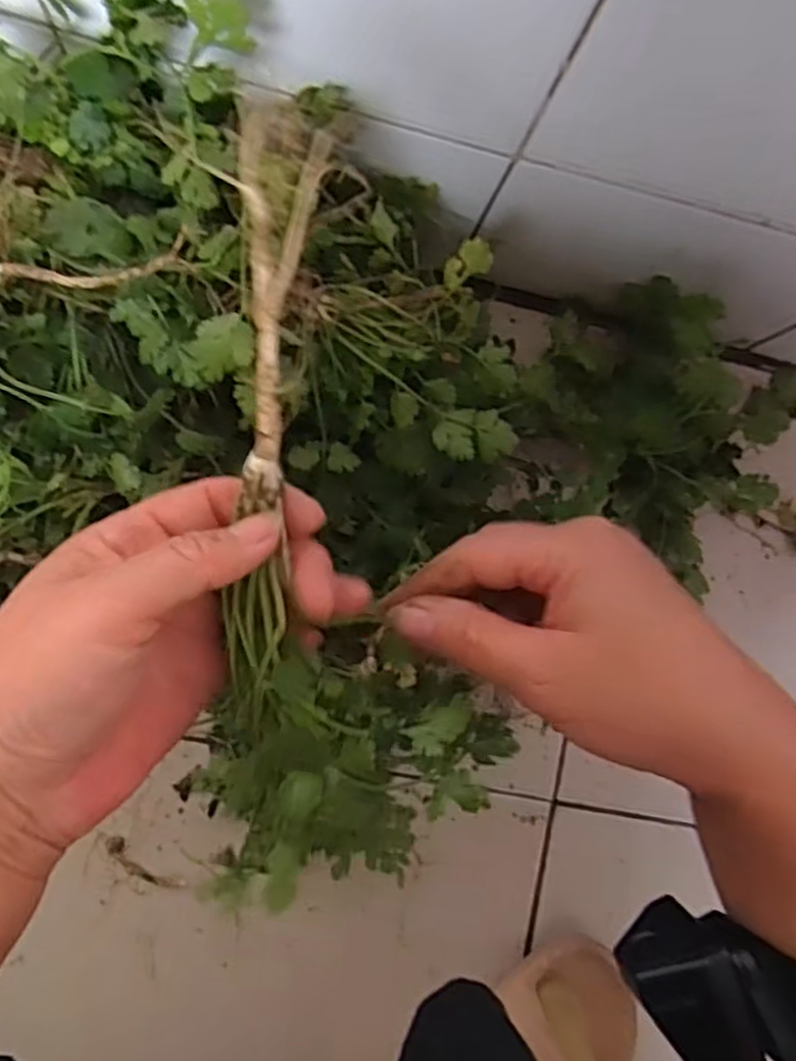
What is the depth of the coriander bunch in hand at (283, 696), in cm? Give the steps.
Endpoints: (298, 107), (273, 912)
Real size ≈ 27.1 cm
Apparent size = sqrt((298 - 273)^2 + (912 - 107)^2) = 805 px
Focal length ≈ 770 px
Depth = focal length * real size / apparent size = 770 * 27.1 / 805 = 25.9 cm
